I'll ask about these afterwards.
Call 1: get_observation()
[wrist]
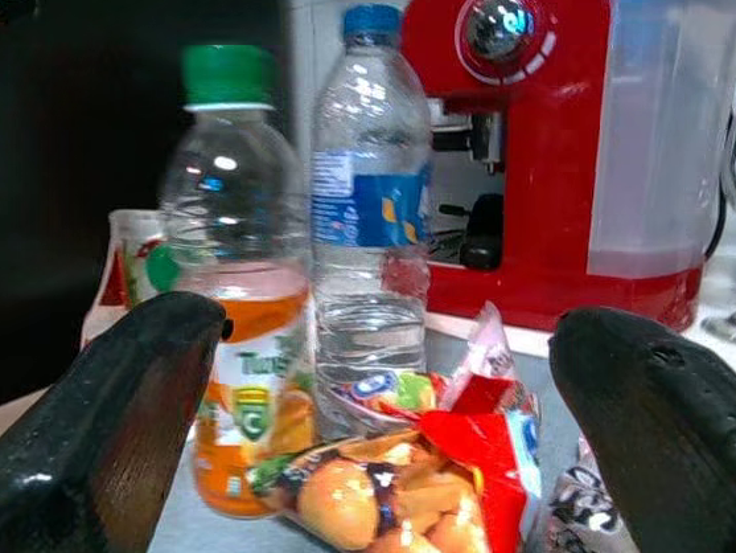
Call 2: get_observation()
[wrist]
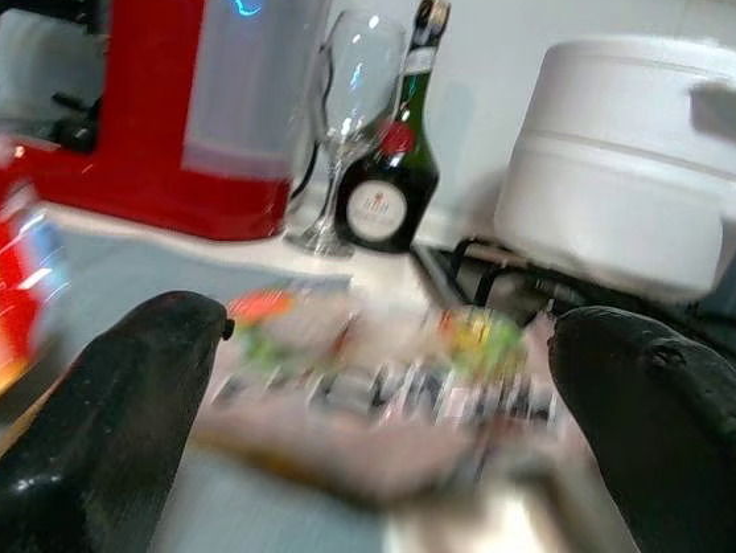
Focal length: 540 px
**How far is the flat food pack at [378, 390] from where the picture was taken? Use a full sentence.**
As far as I can tell, the flat food pack at [378, 390] is 142 mm from the camera.

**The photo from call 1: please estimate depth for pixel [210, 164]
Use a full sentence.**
Pixel [210, 164] is at a depth of 194 mm.

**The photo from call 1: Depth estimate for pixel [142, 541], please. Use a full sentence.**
Relative to the camera, pixel [142, 541] sits at a depth of 71 mm.

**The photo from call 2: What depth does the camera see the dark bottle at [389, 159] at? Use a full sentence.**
Seen from the camera, the dark bottle at [389, 159] lies at a depth of 488 mm.

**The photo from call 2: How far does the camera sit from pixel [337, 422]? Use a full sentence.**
From the lens, pixel [337, 422] is about 134 mm away.

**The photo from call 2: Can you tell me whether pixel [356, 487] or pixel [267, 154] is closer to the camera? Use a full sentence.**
Comparing pixel [356, 487] with pixel [267, 154], the nearer to the camera is pixel [356, 487].

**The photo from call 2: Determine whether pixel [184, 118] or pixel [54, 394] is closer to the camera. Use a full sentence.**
Measured from the camera, the closer of pixel [184, 118] and pixel [54, 394] is pixel [54, 394].

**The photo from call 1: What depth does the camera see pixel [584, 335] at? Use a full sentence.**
The z-distance from the camera to pixel [584, 335] is 91 mm.

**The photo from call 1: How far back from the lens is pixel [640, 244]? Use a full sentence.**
Seen from the camera, pixel [640, 244] lies at a depth of 389 mm.

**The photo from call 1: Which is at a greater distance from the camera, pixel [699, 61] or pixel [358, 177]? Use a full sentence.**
Of pixel [699, 61] and pixel [358, 177], the one sitting further away is pixel [699, 61].

